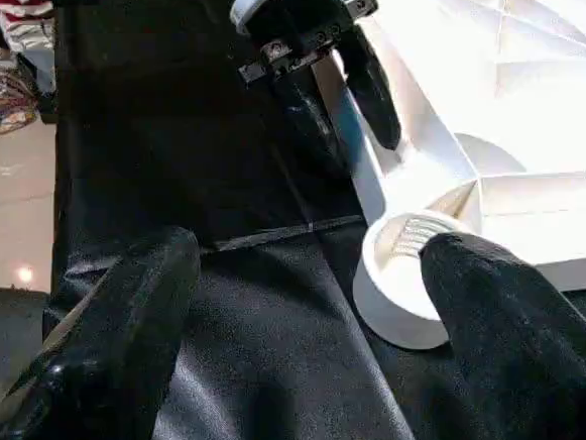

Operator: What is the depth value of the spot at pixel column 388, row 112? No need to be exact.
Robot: Maybe 24 centimetres.
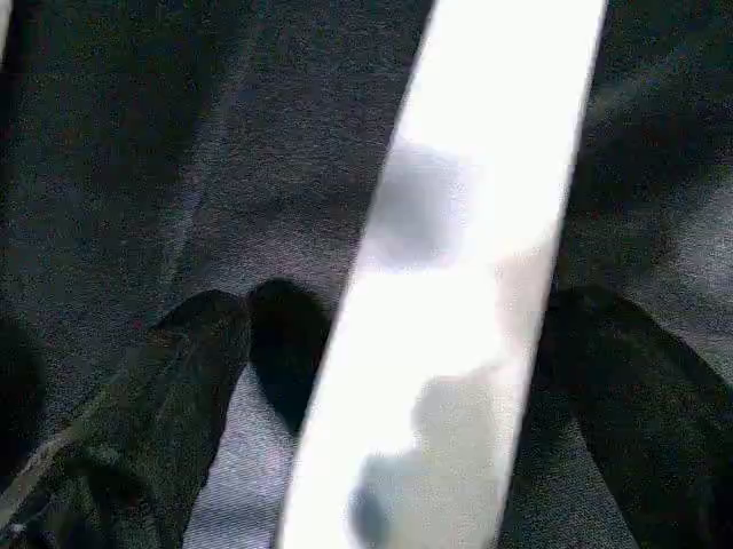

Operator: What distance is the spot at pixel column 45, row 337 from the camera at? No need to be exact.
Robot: I'd estimate 12 centimetres.
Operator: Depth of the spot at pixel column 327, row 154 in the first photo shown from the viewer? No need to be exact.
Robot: 24 centimetres, roughly.
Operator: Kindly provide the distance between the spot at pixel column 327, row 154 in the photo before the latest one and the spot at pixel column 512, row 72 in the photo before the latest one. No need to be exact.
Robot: 19 centimetres
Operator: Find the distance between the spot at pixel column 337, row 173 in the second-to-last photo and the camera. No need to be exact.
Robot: 25 centimetres from the camera.
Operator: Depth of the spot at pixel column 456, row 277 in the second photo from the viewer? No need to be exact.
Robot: Looks like 8 centimetres.
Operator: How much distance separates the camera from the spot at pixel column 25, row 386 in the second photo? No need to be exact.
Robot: About 12 centimetres.
